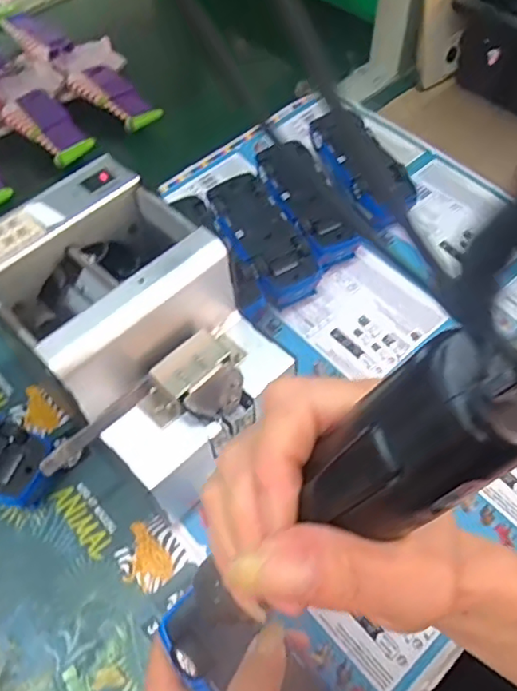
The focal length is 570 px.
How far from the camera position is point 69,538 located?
391 mm

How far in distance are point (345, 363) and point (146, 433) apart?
0.591ft

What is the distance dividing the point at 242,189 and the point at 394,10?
28.7cm

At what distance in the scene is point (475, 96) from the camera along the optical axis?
2.087ft

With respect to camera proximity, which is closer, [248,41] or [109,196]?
[109,196]

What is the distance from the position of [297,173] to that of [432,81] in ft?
0.83

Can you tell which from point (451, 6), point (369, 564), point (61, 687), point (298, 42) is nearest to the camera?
point (369, 564)

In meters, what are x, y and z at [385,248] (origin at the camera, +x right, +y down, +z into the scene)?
(0.115, -0.087, 0.515)

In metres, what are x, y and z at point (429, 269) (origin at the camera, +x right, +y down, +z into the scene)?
(0.154, -0.068, 0.513)

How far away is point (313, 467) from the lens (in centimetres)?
17.7

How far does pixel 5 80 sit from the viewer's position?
0.65m

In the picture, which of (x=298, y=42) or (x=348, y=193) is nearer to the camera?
(x=348, y=193)

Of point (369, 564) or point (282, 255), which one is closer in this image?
point (369, 564)

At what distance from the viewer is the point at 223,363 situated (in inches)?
13.61

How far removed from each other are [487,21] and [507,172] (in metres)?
0.15

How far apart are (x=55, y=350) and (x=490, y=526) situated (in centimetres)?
30.2

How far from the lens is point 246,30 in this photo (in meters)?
0.87

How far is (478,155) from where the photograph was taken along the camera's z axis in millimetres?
606

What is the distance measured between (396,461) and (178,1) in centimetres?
95.4

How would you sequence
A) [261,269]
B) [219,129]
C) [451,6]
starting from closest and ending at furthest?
[261,269], [451,6], [219,129]

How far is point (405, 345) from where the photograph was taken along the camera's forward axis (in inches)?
18.20

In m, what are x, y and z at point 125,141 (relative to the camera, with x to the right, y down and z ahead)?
(-0.146, -0.224, 0.632)

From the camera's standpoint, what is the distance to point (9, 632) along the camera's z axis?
36.1 centimetres
